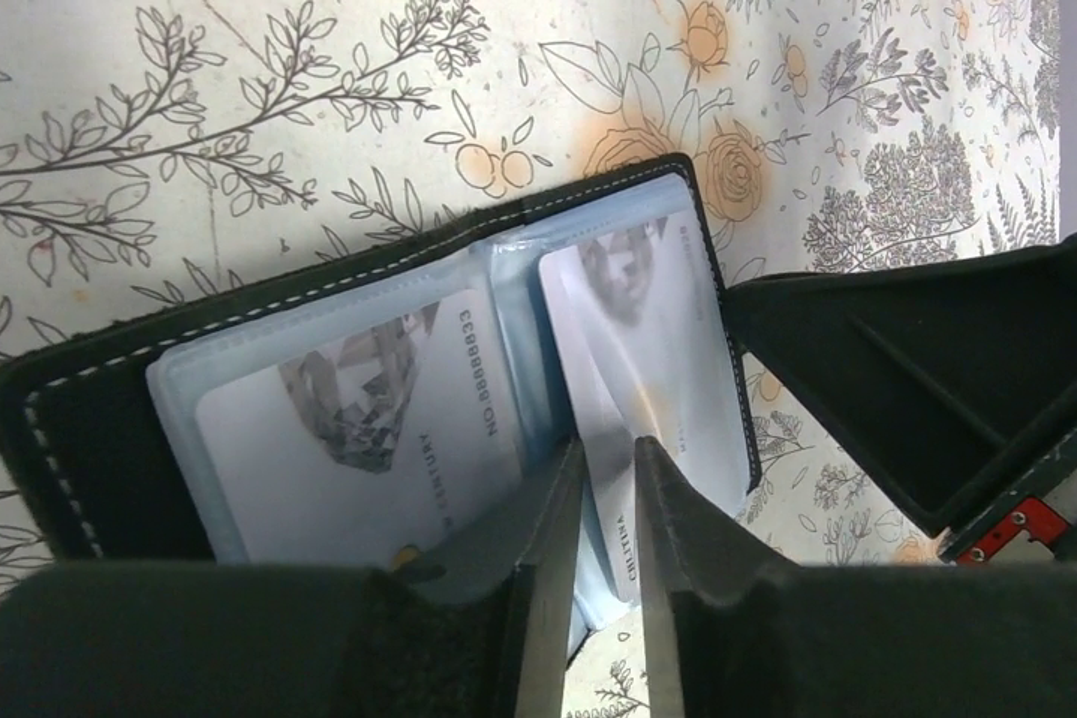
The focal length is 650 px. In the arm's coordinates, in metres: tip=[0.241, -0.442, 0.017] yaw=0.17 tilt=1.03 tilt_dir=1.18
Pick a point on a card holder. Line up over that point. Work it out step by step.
Card holder: at (80, 442)
Spot straight below the gripper: (607, 446)
Error right in the image ~ -0.094 m
Error up in the image ~ 0.011 m
Image right, in the arm's axes = (cos(yaw), sin(yaw)) = (cos(0.17), sin(0.17)) = (0.986, 0.169)
Image up, in the arm's axes = (-sin(yaw), cos(yaw)) = (-0.169, 0.986)
Move = error right * image right + error up * image up = -0.094 * (0.986, 0.169) + 0.011 * (-0.169, 0.986) = (-0.095, -0.005) m
New position = tip + move = (0.241, -0.442) + (-0.095, -0.005) = (0.146, -0.447) m
Length of the move = sqrt((-0.095)**2 + (-0.005)**2) = 0.095 m
Lined up before the move (within 0.02 m)? 0.095 >= 0.02, so no
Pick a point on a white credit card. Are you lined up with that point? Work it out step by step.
White credit card: at (357, 438)
Spot straight below the gripper: (607, 446)
Error right in the image ~ -0.058 m
Error up in the image ~ 0.008 m
Image right, in the arm's axes = (cos(yaw), sin(yaw)) = (cos(0.17), sin(0.17)) = (0.986, 0.169)
Image up, in the arm's axes = (-sin(yaw), cos(yaw)) = (-0.169, 0.986)
Move = error right * image right + error up * image up = -0.058 * (0.986, 0.169) + 0.008 * (-0.169, 0.986) = (-0.059, -0.002) m
New position = tip + move = (0.241, -0.442) + (-0.059, -0.002) = (0.182, -0.444) m
Length of the move = sqrt((-0.059)**2 + (-0.002)**2) = 0.059 m
Lined up (within 0.02 m)? 0.059 >= 0.02, so no
